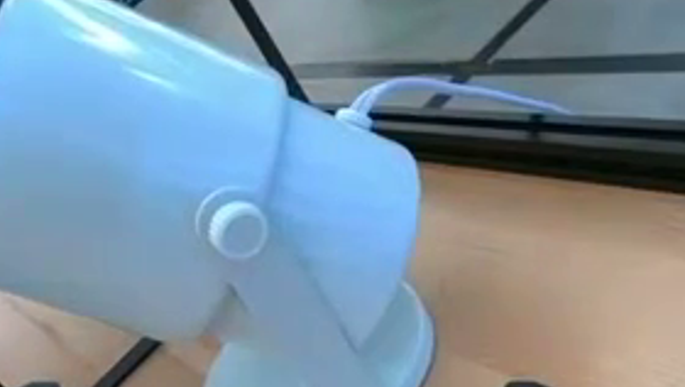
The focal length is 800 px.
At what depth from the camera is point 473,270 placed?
0.344 m

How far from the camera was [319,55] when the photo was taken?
2.842 meters

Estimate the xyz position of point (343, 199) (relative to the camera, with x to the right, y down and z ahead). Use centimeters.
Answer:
(-0.1, 0.2, 26.1)

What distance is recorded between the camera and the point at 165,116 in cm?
23.1

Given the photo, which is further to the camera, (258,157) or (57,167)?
(258,157)

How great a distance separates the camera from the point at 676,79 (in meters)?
1.826

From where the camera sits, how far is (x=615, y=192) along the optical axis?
34.5cm

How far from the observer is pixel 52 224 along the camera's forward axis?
0.223m

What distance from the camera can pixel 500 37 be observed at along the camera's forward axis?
2319 mm

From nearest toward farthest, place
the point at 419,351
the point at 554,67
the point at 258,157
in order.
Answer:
the point at 258,157 → the point at 419,351 → the point at 554,67

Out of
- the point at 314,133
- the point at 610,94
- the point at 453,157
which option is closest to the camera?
the point at 314,133

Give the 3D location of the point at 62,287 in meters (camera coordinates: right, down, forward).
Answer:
(-0.089, 0.029, 0.240)

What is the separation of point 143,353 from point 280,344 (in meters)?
0.176

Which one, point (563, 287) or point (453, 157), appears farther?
point (453, 157)

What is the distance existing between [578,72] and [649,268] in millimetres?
1792

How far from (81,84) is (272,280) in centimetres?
8.1

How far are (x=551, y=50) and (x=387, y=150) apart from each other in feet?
6.458

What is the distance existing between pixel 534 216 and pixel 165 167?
0.183 meters

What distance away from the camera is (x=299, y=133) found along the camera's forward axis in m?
0.263

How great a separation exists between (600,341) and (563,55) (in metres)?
1.915

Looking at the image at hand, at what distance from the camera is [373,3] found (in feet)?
9.772

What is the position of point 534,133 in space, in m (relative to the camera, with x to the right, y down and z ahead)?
(0.084, -0.026, 0.378)
